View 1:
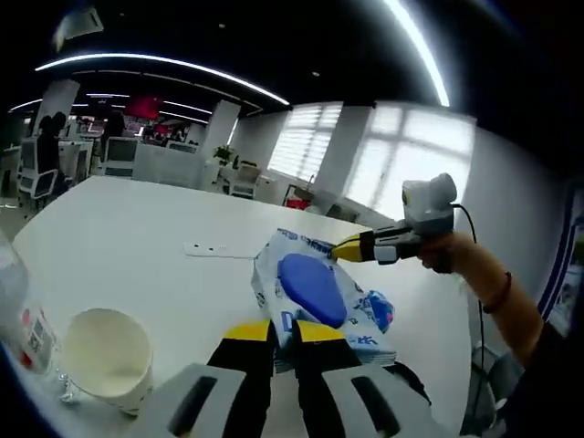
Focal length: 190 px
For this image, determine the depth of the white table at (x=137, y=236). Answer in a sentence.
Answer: It's roughly 0.32 meters from the lens.
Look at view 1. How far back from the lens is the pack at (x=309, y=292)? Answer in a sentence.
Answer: It's 0.15 meters away.
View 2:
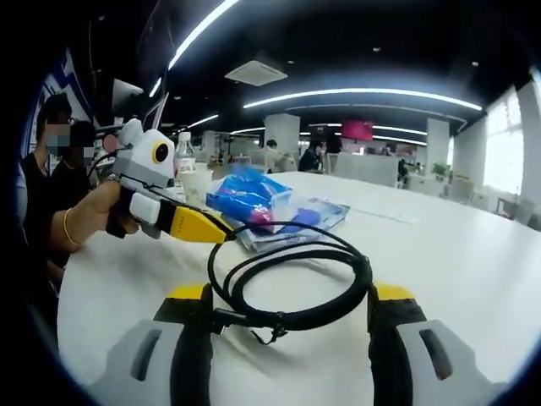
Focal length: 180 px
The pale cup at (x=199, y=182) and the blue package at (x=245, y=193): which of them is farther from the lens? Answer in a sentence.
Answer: The pale cup is further away.
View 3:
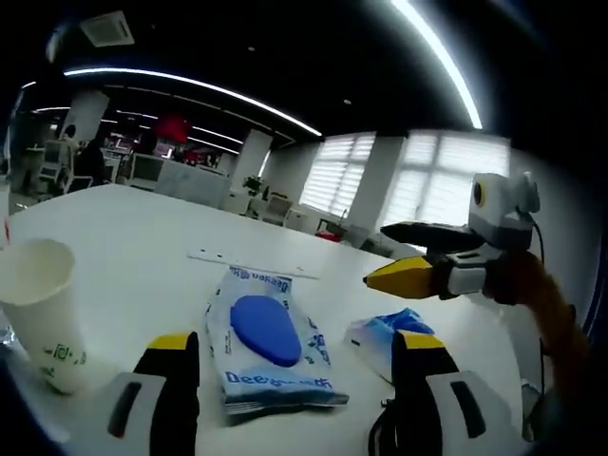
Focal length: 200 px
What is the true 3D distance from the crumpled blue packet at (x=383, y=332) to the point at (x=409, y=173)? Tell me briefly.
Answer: approx 2.92 meters
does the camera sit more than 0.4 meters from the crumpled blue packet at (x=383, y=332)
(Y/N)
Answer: N.
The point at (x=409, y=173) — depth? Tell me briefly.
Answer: Looks like 2.47 meters.
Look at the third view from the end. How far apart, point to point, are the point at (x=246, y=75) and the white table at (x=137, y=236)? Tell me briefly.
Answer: Just about 4.47 meters.
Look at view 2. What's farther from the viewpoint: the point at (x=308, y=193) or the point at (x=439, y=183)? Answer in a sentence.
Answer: The point at (x=439, y=183), it's more distant.
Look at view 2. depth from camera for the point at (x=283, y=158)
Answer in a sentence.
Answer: The depth is 3.32 meters.
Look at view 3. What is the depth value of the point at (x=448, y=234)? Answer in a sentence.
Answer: I'd estimate 0.19 meters.
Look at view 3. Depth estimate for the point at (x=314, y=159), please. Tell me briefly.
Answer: Looks like 4.79 meters.
